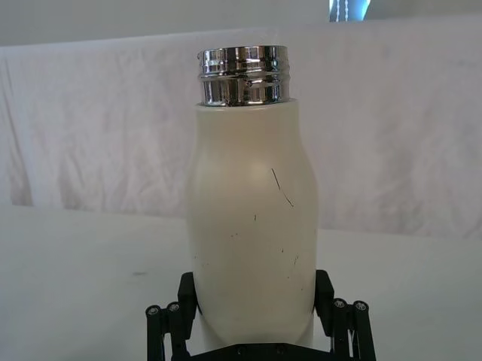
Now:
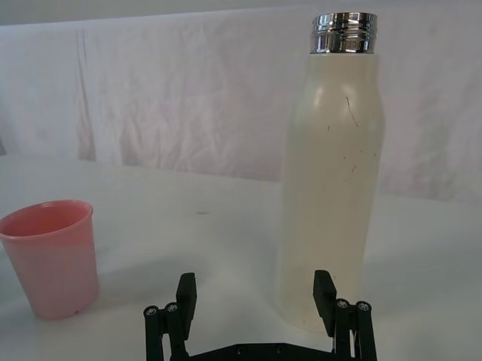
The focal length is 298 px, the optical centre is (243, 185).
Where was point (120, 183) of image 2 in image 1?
[49, 234]
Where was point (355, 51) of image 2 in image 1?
[262, 102]
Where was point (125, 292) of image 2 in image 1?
out of view
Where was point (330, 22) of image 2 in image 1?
[221, 62]
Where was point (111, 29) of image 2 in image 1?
[40, 57]
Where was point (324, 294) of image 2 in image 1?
on the gripper
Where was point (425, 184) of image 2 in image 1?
[392, 215]
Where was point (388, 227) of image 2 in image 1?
[355, 277]
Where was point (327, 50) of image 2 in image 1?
[222, 103]
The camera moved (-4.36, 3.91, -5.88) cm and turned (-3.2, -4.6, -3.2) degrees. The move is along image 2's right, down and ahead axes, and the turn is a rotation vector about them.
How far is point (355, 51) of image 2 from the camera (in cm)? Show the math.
Match in image 1: (262, 102)
Lens distortion: small
Corrected for the turn = (262, 102) rotated by (3.2, 4.6, 3.2) degrees = (292, 85)
Shift in x = 292 - 355 = -63 px
Pixels from centre = 292 - 243 = 49 px
Depth = (focal length × move right - pixels from centre × move ahead) / shift = (298 × (-4.36) - 49 × (-5.88)) / (-63) = (-1299.28 - (-288.12)) / (-63) = -1011.16 / (-63) = 16.1 cm
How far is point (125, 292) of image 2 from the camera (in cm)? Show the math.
Match in image 1: out of view, so can't triangulate
Estimated depth ≈ 27.8 cm
